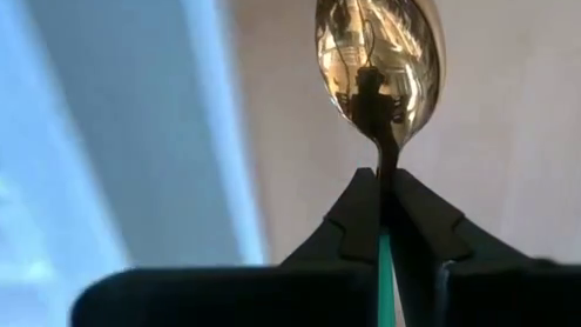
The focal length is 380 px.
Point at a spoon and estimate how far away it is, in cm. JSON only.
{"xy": [379, 37], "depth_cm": 9.3}
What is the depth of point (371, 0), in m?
0.09
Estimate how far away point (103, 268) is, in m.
0.25
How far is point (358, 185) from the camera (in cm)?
9.3
